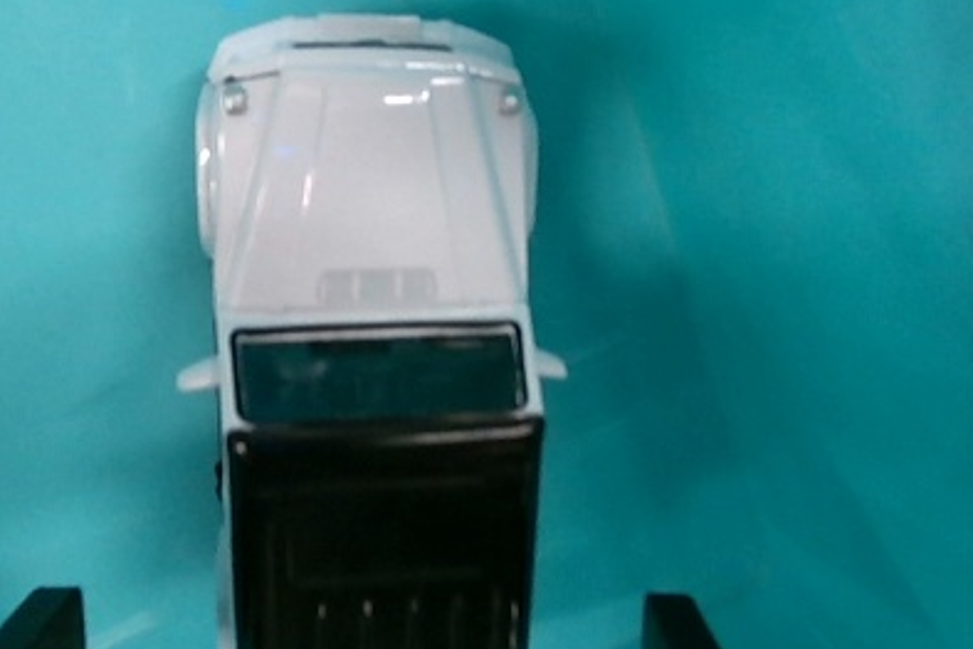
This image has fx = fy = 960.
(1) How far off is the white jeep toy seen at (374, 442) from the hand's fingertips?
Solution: 52 mm
